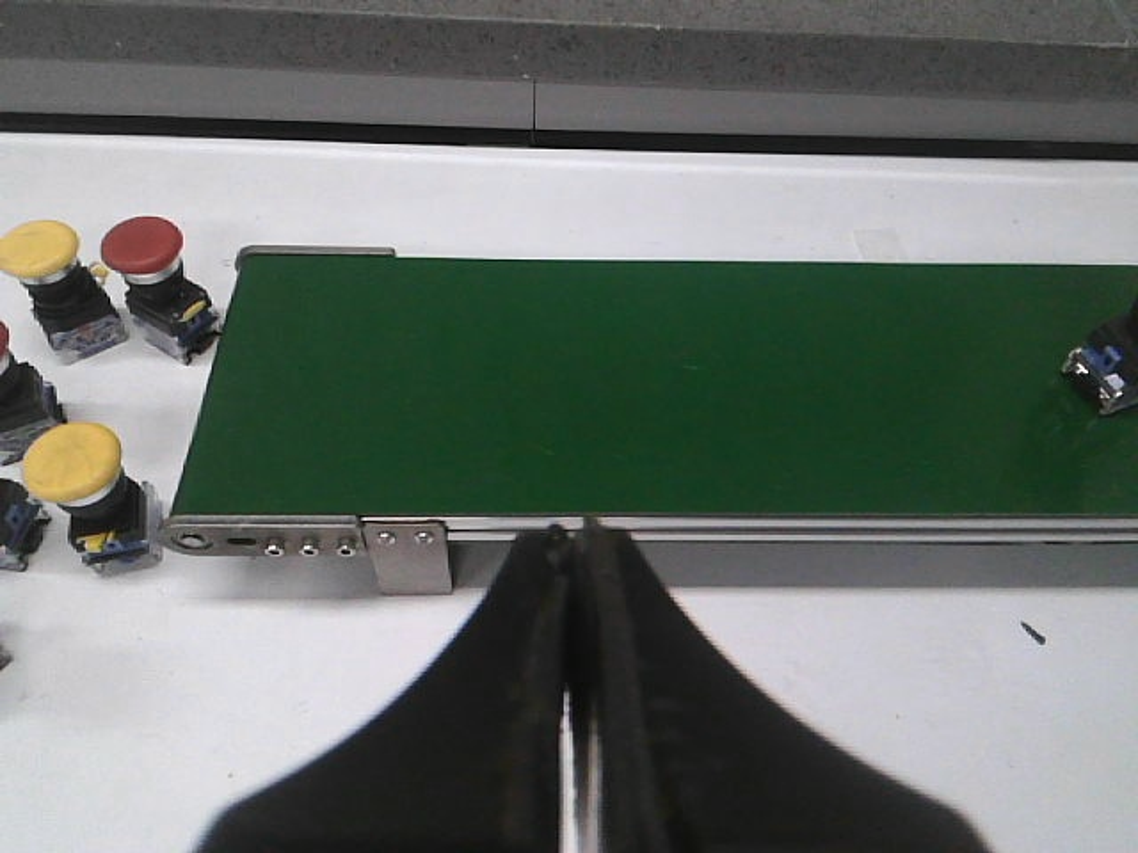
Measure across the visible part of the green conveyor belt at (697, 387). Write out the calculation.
Actual size ≈ 39.3 cm
Edges: (210, 386), (1066, 388)
Apparent size = sqrt((1066 - 210)^2 + (388 - 386)^2) = 856 px
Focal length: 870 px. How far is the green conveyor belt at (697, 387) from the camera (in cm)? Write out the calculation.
Distance = focal length * actual size / apparent size = 870 * 39.3 / 856 = 39.9 cm
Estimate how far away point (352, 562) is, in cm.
41.5
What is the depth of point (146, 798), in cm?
35.2
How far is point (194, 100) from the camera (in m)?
0.58
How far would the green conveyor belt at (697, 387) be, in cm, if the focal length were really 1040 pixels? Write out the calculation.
Distance = focal length * actual size / apparent size = 1040 * 39.3 / 856 = 47.7 cm
